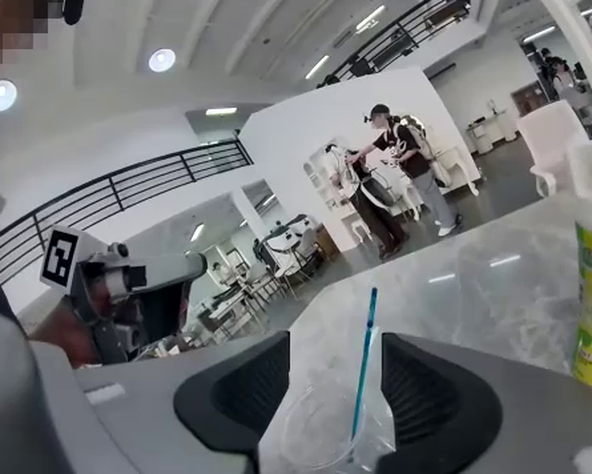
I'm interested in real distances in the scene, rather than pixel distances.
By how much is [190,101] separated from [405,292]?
250.91 inches

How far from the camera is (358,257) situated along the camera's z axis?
10.128 feet

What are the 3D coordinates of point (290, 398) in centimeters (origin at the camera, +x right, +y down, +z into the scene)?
(-2.4, 33.9, 36.1)

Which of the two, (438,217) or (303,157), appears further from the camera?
(303,157)

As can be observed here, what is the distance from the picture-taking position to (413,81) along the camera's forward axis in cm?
219.3

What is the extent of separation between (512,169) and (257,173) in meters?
5.19

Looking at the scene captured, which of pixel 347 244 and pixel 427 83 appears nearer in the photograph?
pixel 427 83

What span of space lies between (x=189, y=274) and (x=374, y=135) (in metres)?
3.44

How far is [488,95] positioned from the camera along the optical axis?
2.72 m

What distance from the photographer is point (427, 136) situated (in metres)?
2.40

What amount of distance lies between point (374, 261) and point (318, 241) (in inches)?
57.93

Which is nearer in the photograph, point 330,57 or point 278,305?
point 278,305

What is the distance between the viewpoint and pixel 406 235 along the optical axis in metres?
2.54

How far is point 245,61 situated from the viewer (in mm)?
5134

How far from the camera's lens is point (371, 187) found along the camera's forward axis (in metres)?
2.27

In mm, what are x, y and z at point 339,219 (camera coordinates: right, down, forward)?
(783, -327, 3543)

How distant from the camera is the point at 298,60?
233.62 inches

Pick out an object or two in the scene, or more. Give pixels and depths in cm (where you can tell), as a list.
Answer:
- marble table (492, 288): 24.7 cm
- clear cup (305, 441)
- teal stick (365, 358)
